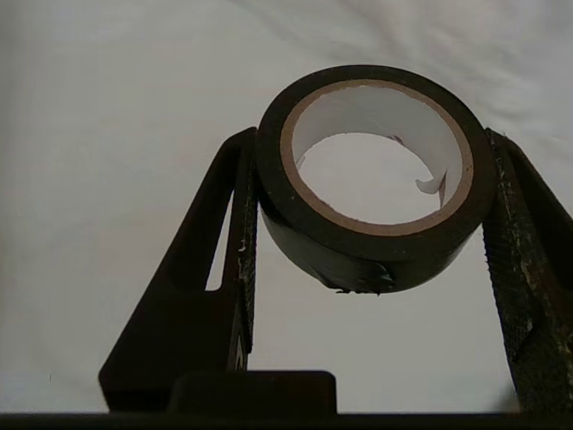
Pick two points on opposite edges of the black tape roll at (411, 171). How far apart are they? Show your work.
Real size ~ 5.0 cm
Edge pixels: (264, 195), (492, 159)
Apparent size = sqrt((492 - 264)**2 + (195 - 159)**2) = 231 px
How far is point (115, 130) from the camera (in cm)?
40.2
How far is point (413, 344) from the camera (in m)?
0.331
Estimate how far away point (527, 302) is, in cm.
8.1
